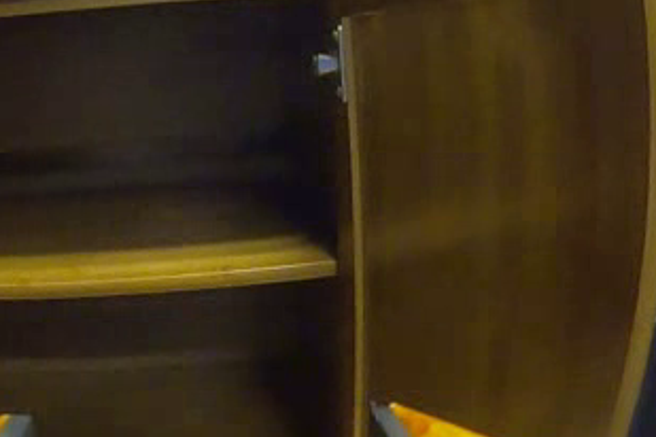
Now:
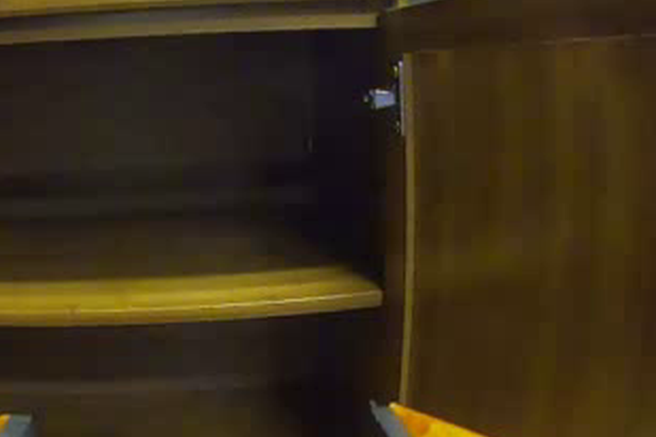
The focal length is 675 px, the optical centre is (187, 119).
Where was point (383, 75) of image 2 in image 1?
[326, 40]
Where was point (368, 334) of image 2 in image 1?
[334, 307]
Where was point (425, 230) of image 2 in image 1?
[370, 196]
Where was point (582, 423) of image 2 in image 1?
[519, 394]
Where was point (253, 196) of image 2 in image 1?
[225, 169]
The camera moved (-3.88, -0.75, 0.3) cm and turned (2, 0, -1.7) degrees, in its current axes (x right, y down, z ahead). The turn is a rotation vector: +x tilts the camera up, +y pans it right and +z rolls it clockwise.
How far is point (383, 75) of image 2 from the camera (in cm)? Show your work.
Match in image 1: (326, 40)
Lens distortion: too large to triangulate
Depth ~ 45.5 cm
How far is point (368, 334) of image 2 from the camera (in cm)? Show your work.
Match in image 1: (334, 307)
Lens distortion: too large to triangulate
Depth ~ 51.4 cm
